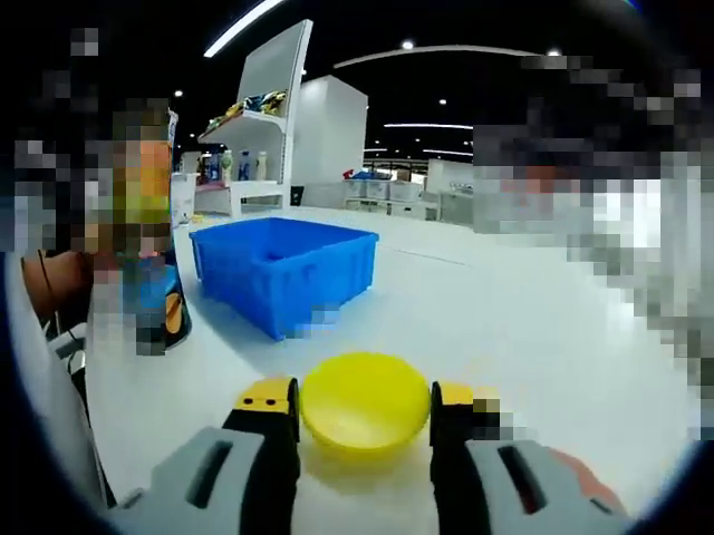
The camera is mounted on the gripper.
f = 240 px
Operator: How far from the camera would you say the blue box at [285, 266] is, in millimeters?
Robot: roughly 170 mm
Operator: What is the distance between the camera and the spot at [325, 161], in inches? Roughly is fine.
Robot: roughly 111 in
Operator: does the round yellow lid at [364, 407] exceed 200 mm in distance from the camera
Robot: no
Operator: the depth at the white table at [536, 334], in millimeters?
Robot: roughly 213 mm
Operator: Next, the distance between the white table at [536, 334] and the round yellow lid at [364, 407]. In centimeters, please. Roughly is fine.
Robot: roughly 23 cm
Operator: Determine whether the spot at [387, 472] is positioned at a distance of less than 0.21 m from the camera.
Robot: yes
